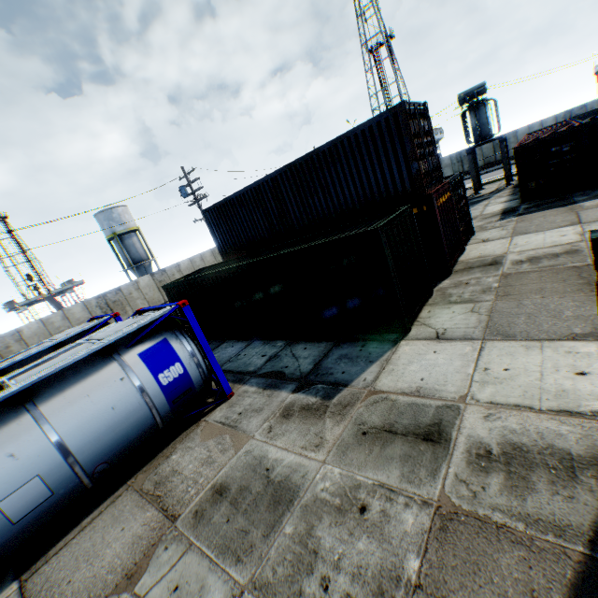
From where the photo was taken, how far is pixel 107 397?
20.6 feet

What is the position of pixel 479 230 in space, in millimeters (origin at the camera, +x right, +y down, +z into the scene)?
(8905, -3383, 14727)

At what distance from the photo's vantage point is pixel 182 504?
549cm

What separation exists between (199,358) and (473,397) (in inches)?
246

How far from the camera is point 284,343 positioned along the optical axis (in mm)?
10602

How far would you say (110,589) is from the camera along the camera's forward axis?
447cm

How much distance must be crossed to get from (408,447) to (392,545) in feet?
4.87

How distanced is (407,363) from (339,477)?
317cm

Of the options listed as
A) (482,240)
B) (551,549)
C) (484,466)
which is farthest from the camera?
(482,240)

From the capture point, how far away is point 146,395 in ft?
22.3

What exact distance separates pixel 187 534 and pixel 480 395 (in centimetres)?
548

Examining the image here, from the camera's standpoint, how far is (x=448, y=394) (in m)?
5.60

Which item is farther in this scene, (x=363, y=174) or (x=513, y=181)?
(x=513, y=181)

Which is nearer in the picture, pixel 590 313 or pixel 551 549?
pixel 551 549

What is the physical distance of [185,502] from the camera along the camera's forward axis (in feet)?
18.1

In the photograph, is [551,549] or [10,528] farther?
[10,528]

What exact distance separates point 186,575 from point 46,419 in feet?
12.5

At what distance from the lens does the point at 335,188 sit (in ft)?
39.8

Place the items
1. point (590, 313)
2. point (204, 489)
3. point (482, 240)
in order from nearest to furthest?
point (204, 489) → point (590, 313) → point (482, 240)

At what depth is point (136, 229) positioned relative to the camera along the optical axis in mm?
40125

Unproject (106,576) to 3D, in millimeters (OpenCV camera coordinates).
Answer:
(-3025, 4358, 4688)

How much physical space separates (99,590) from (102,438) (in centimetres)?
244

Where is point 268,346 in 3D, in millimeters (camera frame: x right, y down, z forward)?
(-1106, 1719, 10891)
